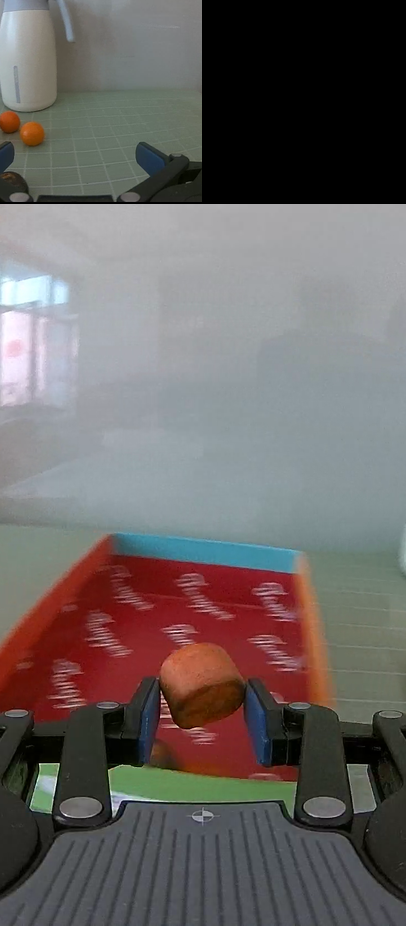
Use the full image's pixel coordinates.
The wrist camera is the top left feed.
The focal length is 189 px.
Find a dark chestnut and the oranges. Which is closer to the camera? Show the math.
Dark chestnut: pixel (15, 180), depth: about 19.4 cm
Oranges: pixel (32, 133), depth: about 28.3 cm
Compare the depths: 19.4 < 28.3
Closer: dark chestnut
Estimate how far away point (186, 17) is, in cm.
47.1
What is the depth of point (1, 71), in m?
0.381
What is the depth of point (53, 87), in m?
0.418
